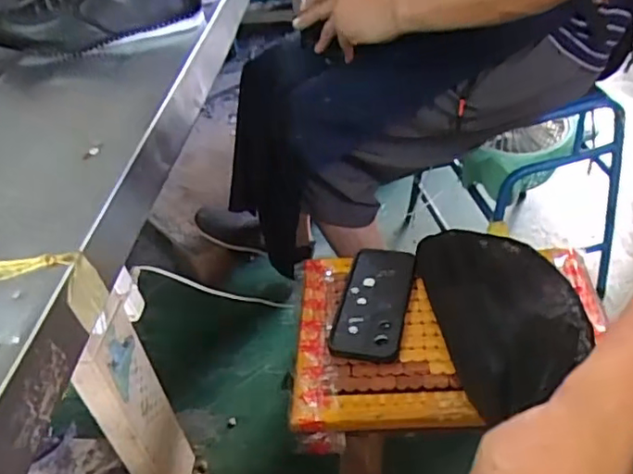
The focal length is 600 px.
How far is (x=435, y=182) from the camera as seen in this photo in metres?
1.312

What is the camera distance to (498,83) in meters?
0.856

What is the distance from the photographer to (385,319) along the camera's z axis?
0.678 meters

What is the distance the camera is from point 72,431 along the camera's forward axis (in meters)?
1.050

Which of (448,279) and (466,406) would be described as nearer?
(466,406)

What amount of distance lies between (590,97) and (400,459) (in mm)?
692

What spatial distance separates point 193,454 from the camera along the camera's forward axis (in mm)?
1068

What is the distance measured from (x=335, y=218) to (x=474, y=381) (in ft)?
1.617

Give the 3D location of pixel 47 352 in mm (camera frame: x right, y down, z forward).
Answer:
(-181, 78, 411)

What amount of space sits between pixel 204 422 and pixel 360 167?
0.581 m

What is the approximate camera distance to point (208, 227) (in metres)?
1.377

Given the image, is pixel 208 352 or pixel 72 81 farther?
pixel 208 352

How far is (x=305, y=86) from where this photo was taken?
913 millimetres

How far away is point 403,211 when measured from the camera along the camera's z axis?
151.2 centimetres

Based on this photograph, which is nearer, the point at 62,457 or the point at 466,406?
the point at 466,406

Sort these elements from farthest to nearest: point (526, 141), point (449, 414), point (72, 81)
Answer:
point (526, 141) > point (72, 81) > point (449, 414)

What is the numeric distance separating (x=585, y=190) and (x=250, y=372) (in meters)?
0.880

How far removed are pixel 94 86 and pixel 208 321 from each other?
0.641 meters

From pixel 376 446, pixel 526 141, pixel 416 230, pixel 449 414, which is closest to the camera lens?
pixel 449 414

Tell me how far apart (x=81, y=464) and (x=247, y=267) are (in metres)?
0.555

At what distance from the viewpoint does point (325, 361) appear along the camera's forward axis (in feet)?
2.149

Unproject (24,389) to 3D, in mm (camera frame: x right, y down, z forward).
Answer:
(-184, 96, 386)

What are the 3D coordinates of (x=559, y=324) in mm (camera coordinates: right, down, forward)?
(244, 88, 588)
